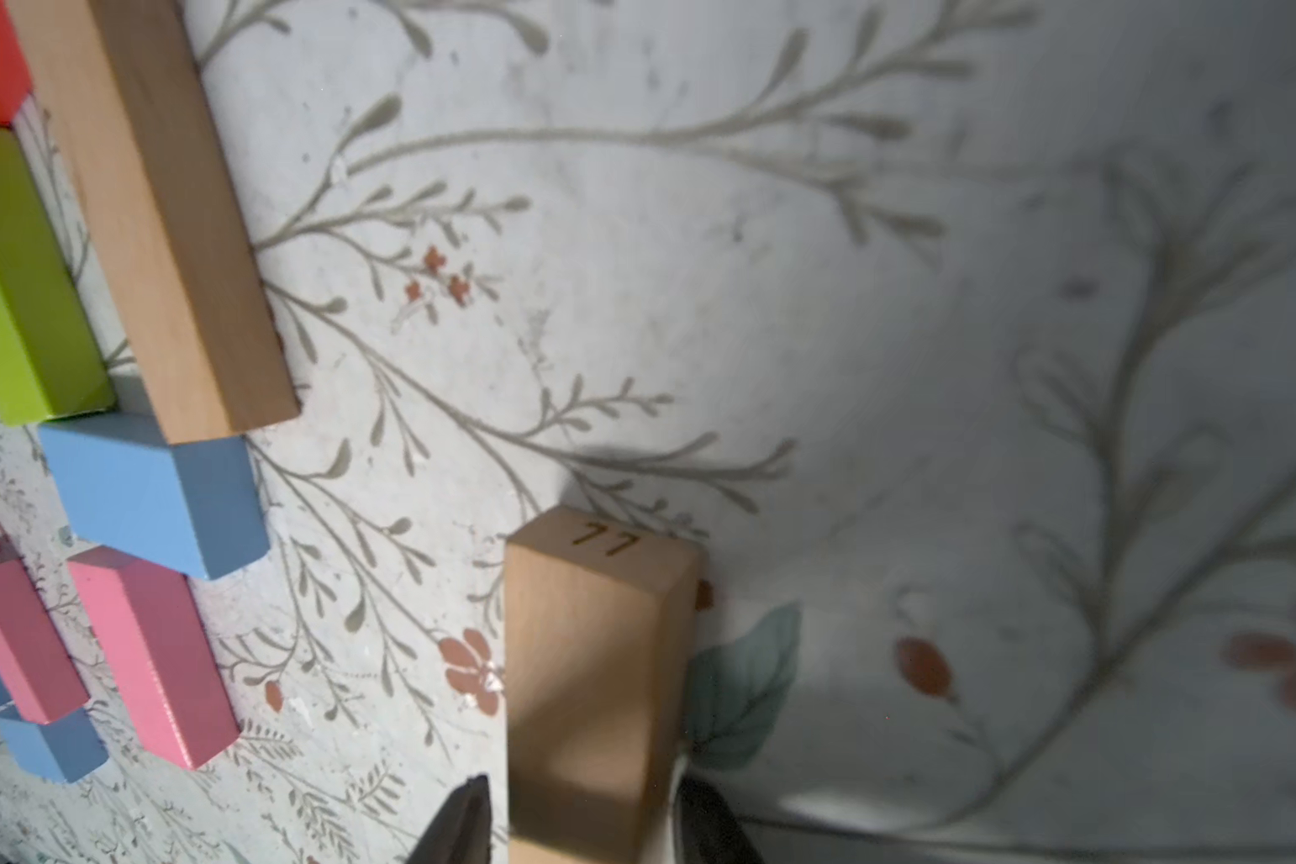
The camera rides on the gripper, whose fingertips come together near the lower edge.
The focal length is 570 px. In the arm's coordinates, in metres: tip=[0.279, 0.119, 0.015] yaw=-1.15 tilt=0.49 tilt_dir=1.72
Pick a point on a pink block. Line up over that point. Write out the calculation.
Pink block: pixel (135, 597)
Going straight down, the gripper lands at: (595, 816)
Offset right in the image ≈ -0.132 m
Offset up in the image ≈ 0.006 m
Image right, in the arm's axes = (cos(yaw), sin(yaw)) = (cos(-1.15), sin(-1.15)) = (0.408, -0.913)
Image up, in the arm's axes = (-sin(yaw), cos(yaw)) = (0.913, 0.408)
Move = offset right × image right + offset up × image up = -0.132 × (0.408, -0.913) + 0.006 × (0.913, 0.408) = (-0.048, 0.123) m
Target = tip + move = (0.279, 0.119) + (-0.048, 0.123) = (0.231, 0.242) m
Length of the move = √((-0.048)² + 0.123²) = 0.132 m
Lined up to begin with (within 0.02 m)? 0.132 ≥ 0.02, so no
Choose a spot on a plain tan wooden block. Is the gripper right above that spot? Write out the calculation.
Plain tan wooden block: pixel (600, 582)
Going straight down, the gripper lands at: (595, 816)
Offset right in the image ≈ 0.004 m
Offset up in the image ≈ 0.045 m
Image right, in the arm's axes = (cos(yaw), sin(yaw)) = (cos(-1.15), sin(-1.15)) = (0.408, -0.913)
Image up, in the arm's axes = (-sin(yaw), cos(yaw)) = (0.913, 0.408)
Move = offset right × image right + offset up × image up = 0.004 × (0.408, -0.913) + 0.045 × (0.913, 0.408) = (0.043, 0.015) m
Target = tip + move = (0.279, 0.119) + (0.043, 0.015) = (0.322, 0.134) m
Length of the move = √(0.043² + 0.015²) = 0.046 m
Lined up (within 0.02 m)? 0.046 ≥ 0.02, so no
